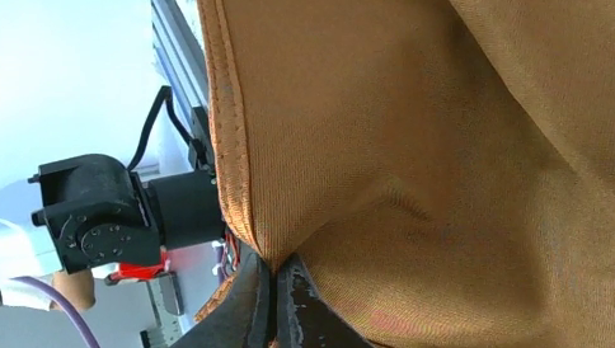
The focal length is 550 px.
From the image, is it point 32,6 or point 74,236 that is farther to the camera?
point 32,6

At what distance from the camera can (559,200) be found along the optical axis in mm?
155

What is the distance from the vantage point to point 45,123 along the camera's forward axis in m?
0.696

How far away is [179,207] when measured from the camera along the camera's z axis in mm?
437

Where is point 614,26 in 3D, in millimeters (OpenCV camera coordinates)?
(72, -35, 133)

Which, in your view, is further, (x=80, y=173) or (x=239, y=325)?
(x=80, y=173)

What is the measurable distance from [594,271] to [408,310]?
5.1 centimetres

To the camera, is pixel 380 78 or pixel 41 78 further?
pixel 41 78

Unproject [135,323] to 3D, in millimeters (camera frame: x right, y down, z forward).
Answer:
(-742, 643, 2302)

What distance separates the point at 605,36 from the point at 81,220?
1.143 feet

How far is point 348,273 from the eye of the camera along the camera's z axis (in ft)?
0.502

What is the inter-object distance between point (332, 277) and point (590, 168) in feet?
0.234

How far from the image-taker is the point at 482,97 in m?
0.165

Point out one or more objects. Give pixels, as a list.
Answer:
- cloth (522,111)

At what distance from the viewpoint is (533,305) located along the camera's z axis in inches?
6.43

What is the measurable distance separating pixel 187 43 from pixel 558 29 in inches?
17.47

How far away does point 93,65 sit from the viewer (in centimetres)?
67.6

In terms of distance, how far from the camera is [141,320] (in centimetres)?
231.4
